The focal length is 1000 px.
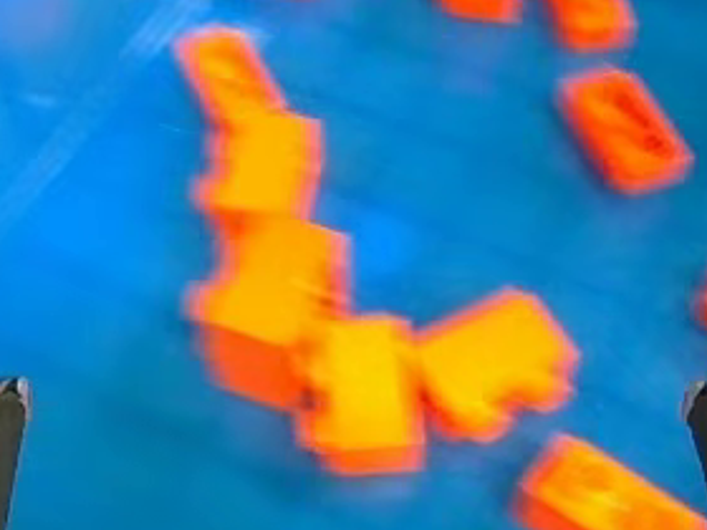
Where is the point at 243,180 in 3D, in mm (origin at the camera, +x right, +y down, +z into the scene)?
(-26, -20, 240)

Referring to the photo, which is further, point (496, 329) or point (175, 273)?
point (175, 273)

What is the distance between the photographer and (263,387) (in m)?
0.22

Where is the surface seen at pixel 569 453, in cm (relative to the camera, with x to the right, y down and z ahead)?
(4.3, 3.8, 20.1)

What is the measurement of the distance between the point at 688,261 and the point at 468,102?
7.0 cm

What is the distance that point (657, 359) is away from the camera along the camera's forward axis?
0.22 metres

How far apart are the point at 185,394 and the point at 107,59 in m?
0.10

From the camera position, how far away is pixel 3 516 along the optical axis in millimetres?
93

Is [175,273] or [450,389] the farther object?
[175,273]

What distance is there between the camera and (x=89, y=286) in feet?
0.78

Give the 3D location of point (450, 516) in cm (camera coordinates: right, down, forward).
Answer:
(2.0, 5.2, 20.5)

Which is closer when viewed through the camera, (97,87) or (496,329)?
(496,329)

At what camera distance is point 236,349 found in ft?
0.70

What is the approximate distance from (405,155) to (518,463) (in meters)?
0.09

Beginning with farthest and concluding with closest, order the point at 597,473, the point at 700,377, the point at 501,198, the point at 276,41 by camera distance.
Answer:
the point at 276,41 → the point at 501,198 → the point at 700,377 → the point at 597,473

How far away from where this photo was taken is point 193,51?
0.27 metres

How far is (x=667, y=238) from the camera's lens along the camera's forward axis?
0.24 m

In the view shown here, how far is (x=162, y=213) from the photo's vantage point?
251 millimetres

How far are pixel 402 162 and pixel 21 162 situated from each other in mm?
96

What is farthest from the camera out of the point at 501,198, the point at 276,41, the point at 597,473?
the point at 276,41

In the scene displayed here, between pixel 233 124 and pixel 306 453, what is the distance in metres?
0.09

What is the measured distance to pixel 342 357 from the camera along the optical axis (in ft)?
0.69

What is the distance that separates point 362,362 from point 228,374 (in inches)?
1.25
